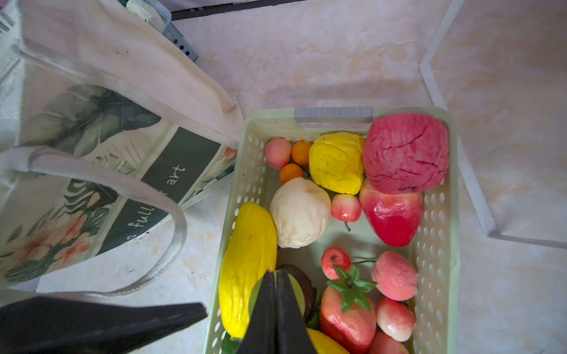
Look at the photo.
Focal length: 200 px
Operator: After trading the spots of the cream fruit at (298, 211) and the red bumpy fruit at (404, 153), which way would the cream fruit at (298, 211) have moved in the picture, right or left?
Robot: Right
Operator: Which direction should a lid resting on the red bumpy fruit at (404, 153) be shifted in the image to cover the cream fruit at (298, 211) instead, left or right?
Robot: Left
